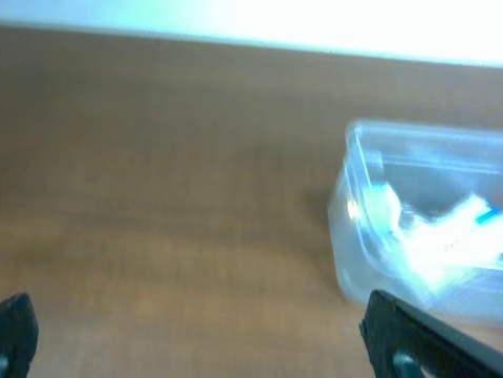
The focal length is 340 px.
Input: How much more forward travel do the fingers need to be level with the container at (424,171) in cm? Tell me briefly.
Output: Roughly 22.2 cm.
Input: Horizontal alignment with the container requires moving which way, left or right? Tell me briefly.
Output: The container? right.
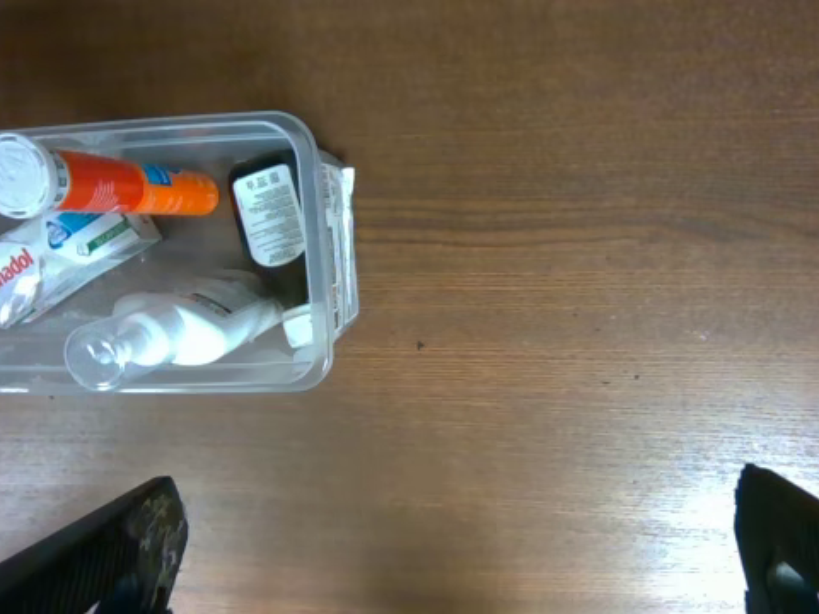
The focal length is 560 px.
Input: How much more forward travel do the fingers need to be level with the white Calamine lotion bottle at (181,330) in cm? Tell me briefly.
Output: Roughly 16.6 cm.
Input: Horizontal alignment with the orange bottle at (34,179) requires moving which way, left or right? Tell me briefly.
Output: The orange bottle at (34,179)? left.
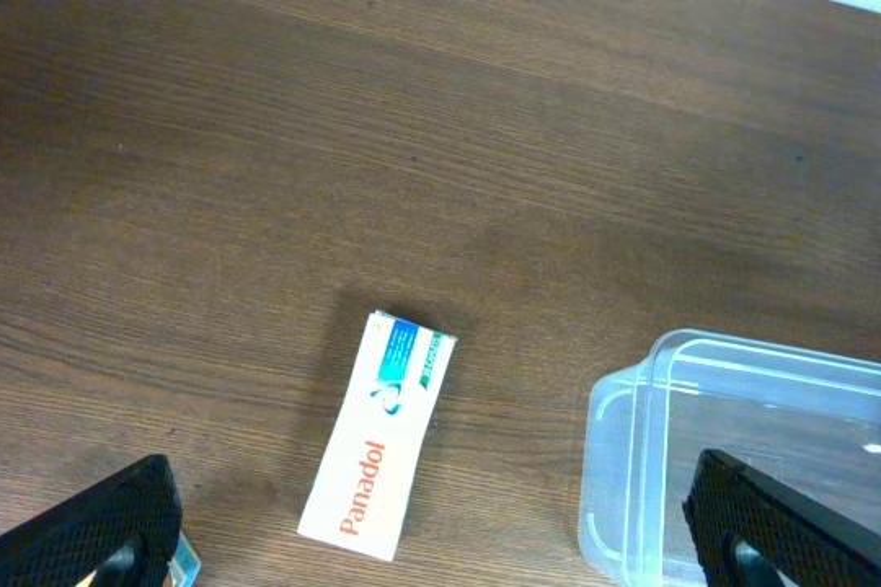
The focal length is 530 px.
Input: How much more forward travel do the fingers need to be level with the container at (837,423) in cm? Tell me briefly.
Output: Roughly 20.8 cm.
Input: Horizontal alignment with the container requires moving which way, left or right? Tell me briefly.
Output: The container? right.
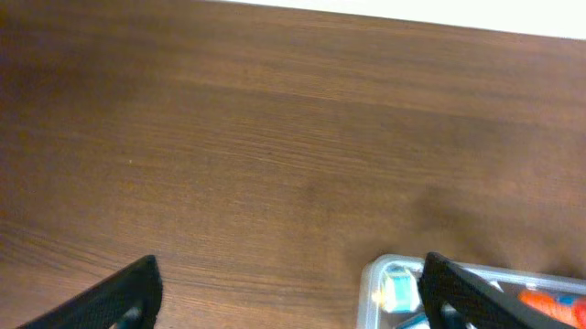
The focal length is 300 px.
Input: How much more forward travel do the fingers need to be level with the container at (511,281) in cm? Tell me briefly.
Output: Roughly 18.3 cm.
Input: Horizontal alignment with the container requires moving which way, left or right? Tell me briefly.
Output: The container? right.
